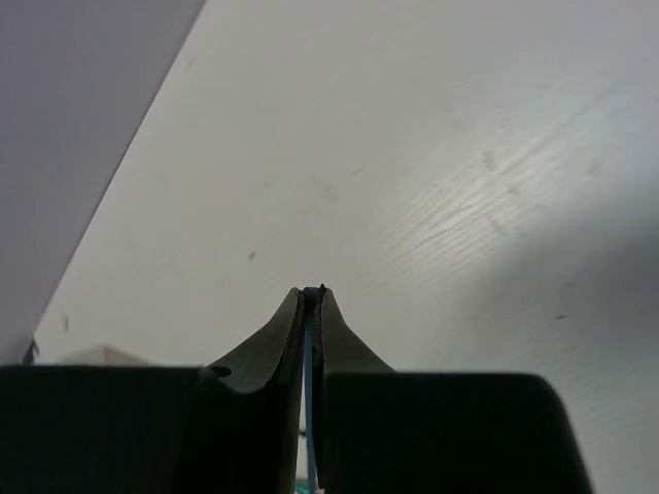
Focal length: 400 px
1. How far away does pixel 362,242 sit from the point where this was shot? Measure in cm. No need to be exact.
About 33 cm.
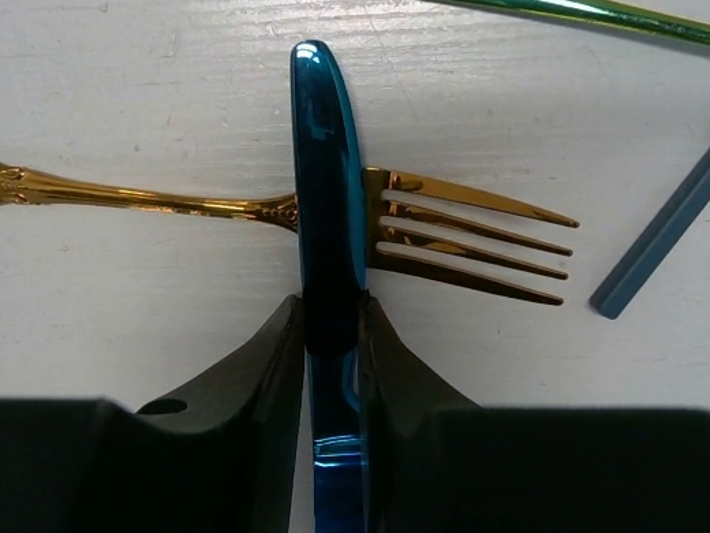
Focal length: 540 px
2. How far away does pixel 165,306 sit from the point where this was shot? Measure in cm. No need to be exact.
About 15 cm.
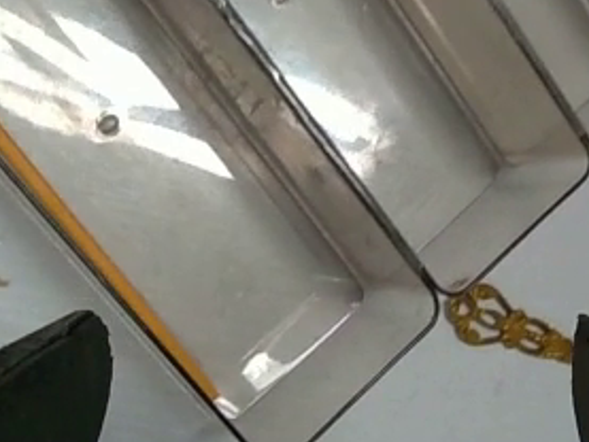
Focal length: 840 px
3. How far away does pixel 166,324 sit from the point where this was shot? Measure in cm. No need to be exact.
About 30 cm.
